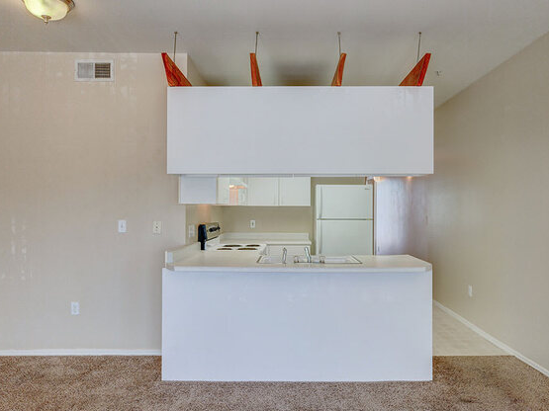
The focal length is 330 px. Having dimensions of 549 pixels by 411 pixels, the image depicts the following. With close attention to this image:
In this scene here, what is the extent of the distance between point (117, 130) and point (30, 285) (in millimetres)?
1562

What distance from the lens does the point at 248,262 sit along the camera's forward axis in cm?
267

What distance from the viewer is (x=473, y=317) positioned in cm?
348

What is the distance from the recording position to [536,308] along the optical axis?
257 centimetres

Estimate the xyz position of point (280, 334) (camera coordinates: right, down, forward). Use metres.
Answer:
(0.05, 0.98, 2.55)

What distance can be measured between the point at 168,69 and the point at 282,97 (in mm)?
887

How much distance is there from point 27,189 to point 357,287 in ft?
9.78

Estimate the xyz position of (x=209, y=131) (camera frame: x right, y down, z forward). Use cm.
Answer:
(-53, -60, 275)

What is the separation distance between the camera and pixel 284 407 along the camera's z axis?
217 cm

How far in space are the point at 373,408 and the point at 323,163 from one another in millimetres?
1766

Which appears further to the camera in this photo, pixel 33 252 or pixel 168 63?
pixel 33 252

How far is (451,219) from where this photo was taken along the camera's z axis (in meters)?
3.95

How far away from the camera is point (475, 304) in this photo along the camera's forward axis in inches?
136

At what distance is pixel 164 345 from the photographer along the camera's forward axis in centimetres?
260

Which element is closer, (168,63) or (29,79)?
(168,63)

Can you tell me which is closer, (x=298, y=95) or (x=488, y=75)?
(x=298, y=95)

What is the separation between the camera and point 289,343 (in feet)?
8.33

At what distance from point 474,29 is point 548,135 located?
100cm

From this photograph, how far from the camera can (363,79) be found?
357 centimetres

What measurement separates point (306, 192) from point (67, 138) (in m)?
2.82

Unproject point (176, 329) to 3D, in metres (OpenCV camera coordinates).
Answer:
(-0.75, 0.95, 2.61)
